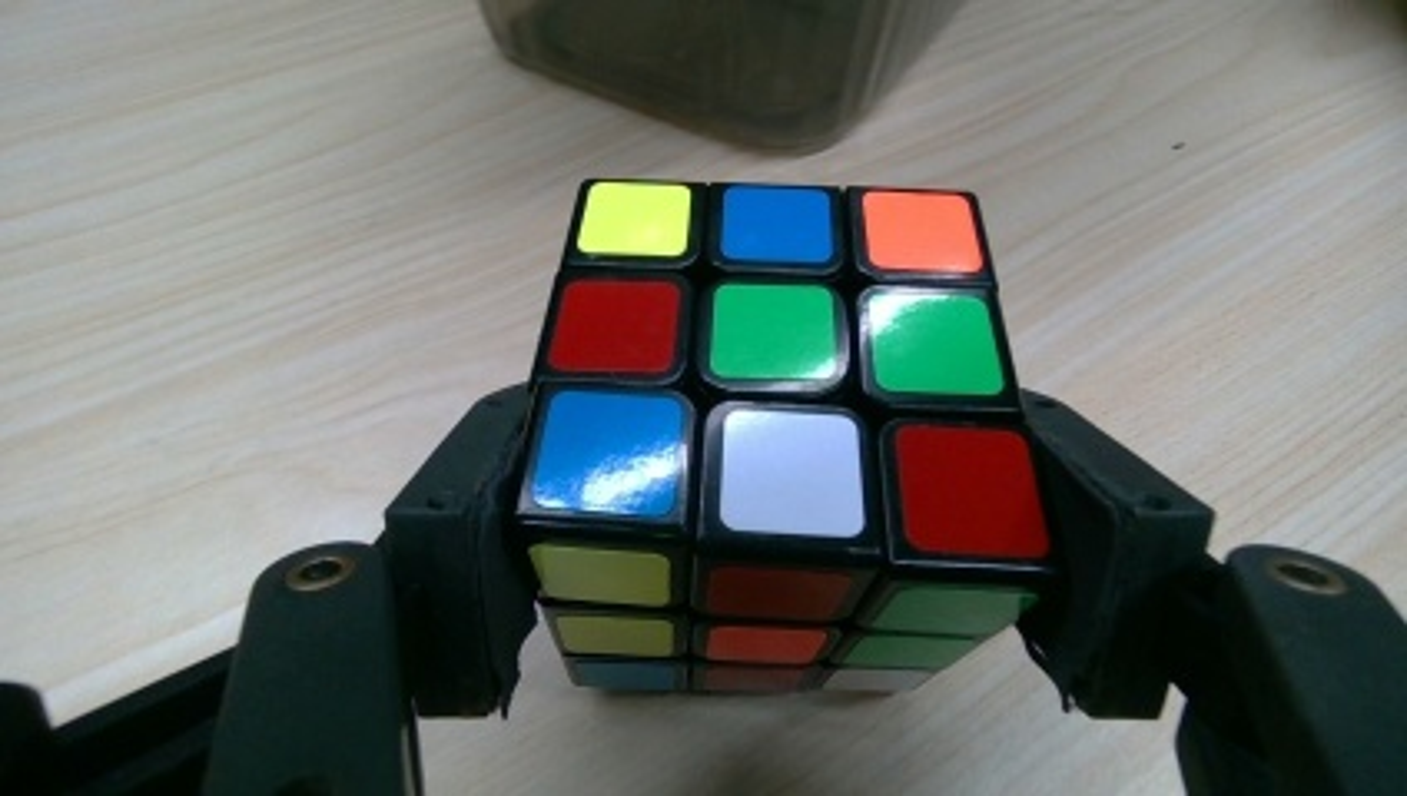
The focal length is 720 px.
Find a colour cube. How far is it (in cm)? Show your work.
Location: (778, 529)
Edge pixels: (525, 432), (1029, 447)
Span in pixels = √((1029 - 525)² + (447 - 432)²) = 504 px
True span ≈ 5.2 cm
Depth = focal length × true span / span in pixels = 720 × 5.2 / 504 = 7.4 cm
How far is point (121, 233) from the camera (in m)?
0.186
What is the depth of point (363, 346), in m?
0.163
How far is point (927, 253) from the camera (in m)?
0.088
